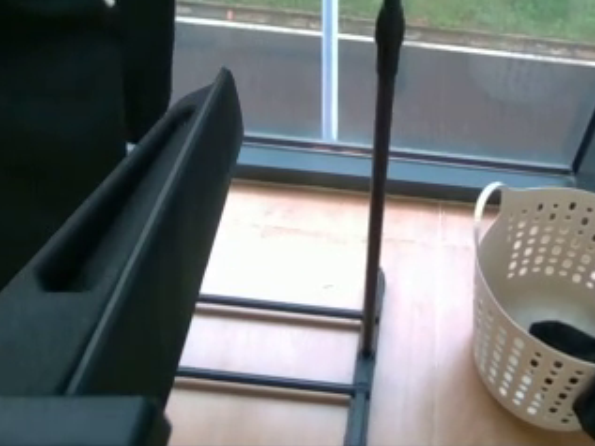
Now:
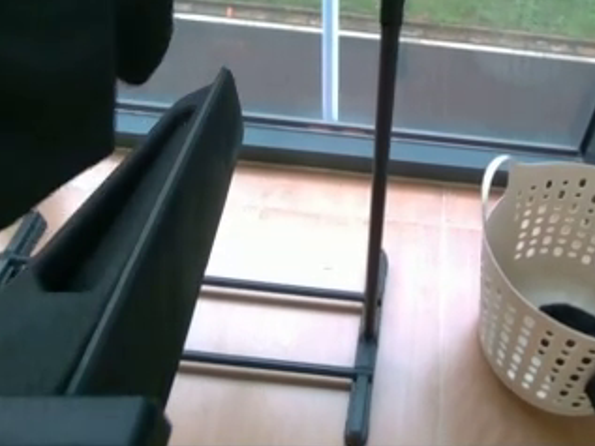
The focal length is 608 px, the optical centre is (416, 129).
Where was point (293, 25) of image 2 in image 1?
[293, 28]
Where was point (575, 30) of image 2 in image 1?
[573, 34]
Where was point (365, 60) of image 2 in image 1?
[364, 64]
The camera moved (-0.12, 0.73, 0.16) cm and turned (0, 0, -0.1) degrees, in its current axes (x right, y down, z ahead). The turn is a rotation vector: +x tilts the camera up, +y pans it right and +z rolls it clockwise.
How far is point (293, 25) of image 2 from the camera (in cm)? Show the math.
Match in image 1: (293, 28)
Lens distortion: small
With the camera's turn undone = (293, 28) rotated by (0, 0, 0.1) degrees = (293, 28)
Shift in y = 28 − 25 = 3 px, too small to triangulate
Depth ≈ 138.0 cm
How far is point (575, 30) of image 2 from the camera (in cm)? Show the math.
Match in image 1: (573, 34)
Lens distortion: small
With the camera's turn undone = (573, 34) rotated by (0, 0, 0.1) degrees = (573, 34)
Shift in y = 34 − 30 = 4 px, too small to triangulate
Depth ≈ 134.9 cm
